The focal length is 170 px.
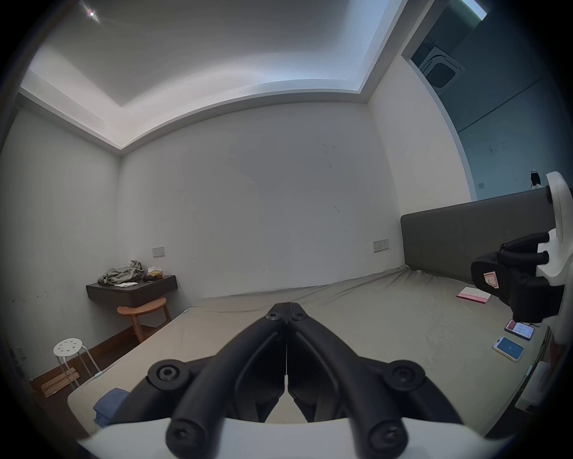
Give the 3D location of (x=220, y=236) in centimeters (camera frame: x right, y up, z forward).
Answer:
(-59.1, -5.4, 144.4)

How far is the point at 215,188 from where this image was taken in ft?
4.780

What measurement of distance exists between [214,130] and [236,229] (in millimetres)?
1089

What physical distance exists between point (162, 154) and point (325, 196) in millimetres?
1846

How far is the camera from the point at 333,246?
1.443 meters

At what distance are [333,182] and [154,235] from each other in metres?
1.881

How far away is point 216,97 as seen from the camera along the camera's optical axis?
1373 mm

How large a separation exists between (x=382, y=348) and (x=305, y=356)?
679 mm

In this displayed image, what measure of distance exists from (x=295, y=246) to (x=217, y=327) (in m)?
0.884

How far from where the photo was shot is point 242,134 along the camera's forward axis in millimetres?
1475

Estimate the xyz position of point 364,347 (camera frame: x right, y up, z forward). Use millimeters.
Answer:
(313, -469, 531)

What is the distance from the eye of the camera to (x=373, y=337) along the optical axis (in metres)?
0.571

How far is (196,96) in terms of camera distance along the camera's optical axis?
1.362m

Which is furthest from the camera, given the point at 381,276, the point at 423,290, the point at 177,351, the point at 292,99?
the point at 292,99

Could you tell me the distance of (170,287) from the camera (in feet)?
4.323

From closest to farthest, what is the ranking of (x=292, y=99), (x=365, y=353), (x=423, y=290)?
(x=365, y=353) < (x=423, y=290) < (x=292, y=99)

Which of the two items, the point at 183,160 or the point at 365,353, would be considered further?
the point at 183,160

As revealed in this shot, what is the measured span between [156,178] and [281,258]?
1605mm

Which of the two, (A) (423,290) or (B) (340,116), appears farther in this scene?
(B) (340,116)

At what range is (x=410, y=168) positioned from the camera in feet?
3.874

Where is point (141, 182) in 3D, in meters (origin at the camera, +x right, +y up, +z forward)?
(-1.693, 0.552, 1.447)

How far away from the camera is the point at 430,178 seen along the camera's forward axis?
976 millimetres

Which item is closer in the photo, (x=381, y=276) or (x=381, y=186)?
(x=381, y=276)
